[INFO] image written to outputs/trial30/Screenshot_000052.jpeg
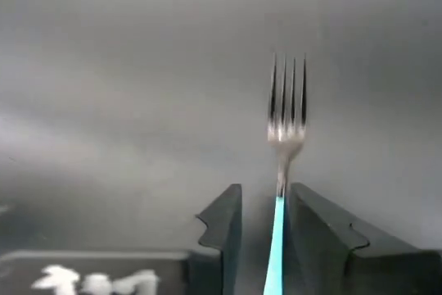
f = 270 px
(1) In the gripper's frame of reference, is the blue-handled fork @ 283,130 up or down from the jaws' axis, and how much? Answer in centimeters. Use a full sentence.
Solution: The vertical component of the blue-handled fork @ 283,130's offset from the gripper axis, in the wrist image, is 1.0 cm up.
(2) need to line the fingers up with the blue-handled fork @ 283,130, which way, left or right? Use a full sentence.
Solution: To bring the tool in line with the blue-handled fork @ 283,130, nudge it right.
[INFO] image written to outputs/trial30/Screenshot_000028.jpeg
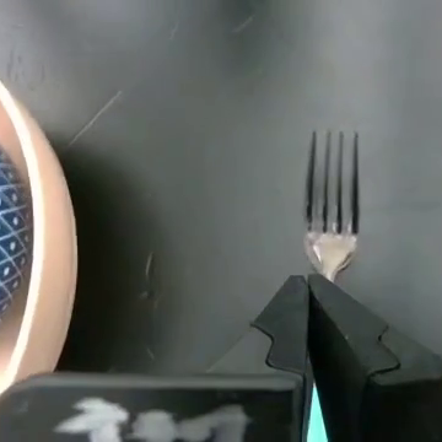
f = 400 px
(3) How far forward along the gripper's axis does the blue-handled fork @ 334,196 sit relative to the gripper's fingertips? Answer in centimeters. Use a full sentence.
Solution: Measured along the approach axis, the fingertips are short of the blue-handled fork @ 334,196 by 6.7 cm.
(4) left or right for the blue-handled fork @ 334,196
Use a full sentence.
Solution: To bring the tool in line with the blue-handled fork @ 334,196, nudge it right.
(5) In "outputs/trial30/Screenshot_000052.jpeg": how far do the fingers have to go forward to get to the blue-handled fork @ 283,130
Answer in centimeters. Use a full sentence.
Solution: Counting only the direction the gripper points, the blue-handled fork @ 283,130 is ahead of the jaw tips by 5.6 cm.
